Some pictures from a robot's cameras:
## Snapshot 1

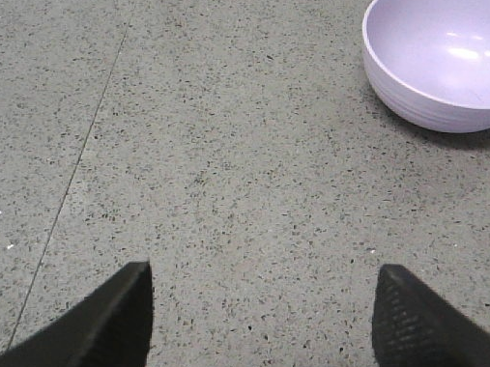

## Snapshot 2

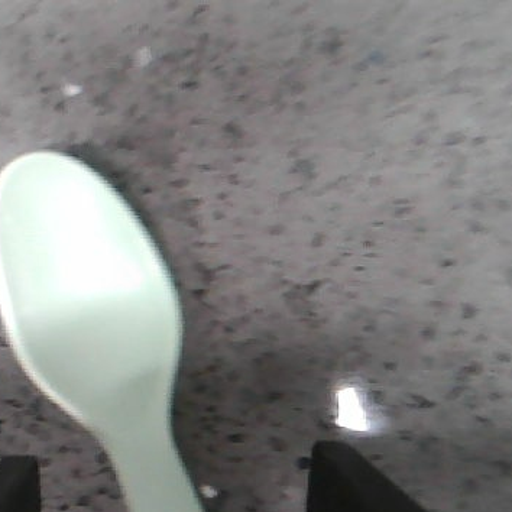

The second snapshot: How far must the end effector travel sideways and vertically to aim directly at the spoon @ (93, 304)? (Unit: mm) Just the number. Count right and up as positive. -14, 25
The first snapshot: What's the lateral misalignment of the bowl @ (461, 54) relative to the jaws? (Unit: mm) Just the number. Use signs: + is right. 156
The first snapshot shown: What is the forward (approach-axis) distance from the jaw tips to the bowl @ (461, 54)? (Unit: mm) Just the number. 286
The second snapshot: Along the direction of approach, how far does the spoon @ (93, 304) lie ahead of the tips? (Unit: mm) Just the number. 25
